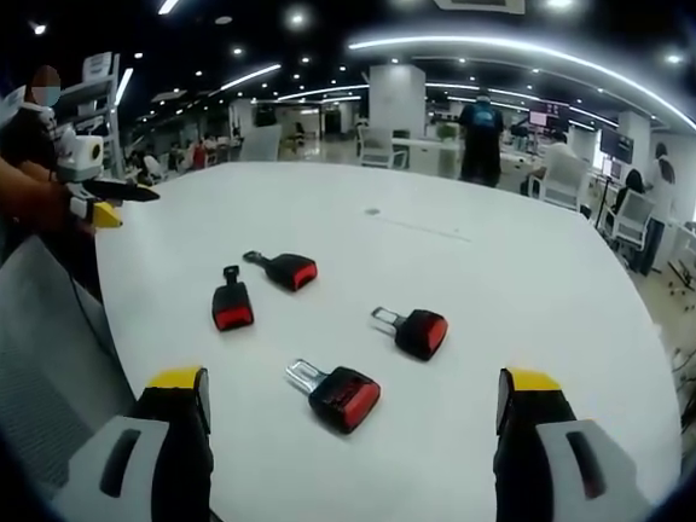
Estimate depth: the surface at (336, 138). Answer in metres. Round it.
5.42 m
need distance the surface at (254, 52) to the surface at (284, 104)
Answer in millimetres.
1737 mm
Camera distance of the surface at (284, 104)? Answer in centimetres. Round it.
522 cm
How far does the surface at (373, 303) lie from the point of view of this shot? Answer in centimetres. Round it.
34 cm
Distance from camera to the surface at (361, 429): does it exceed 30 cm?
Nope
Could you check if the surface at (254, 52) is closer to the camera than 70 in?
Nope
